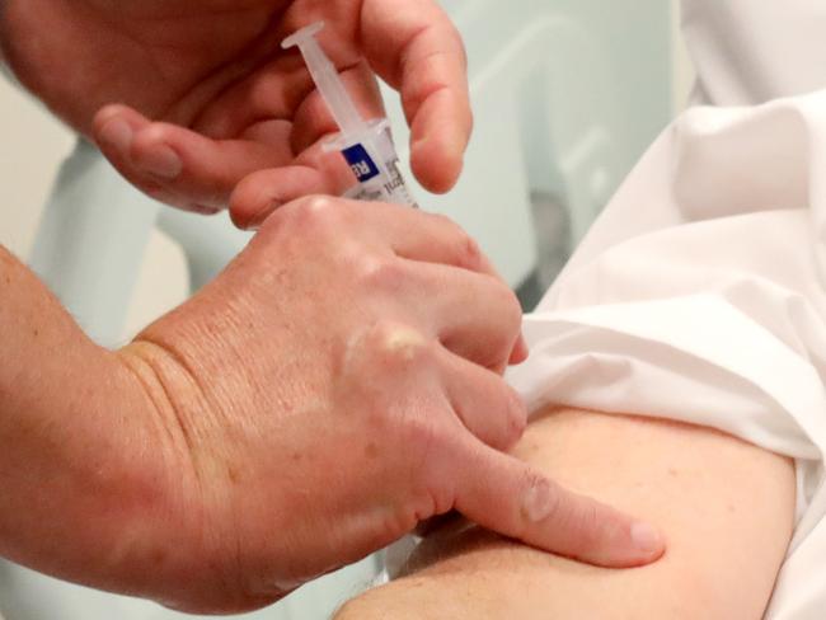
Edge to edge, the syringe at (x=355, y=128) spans 1.7 centimetres.
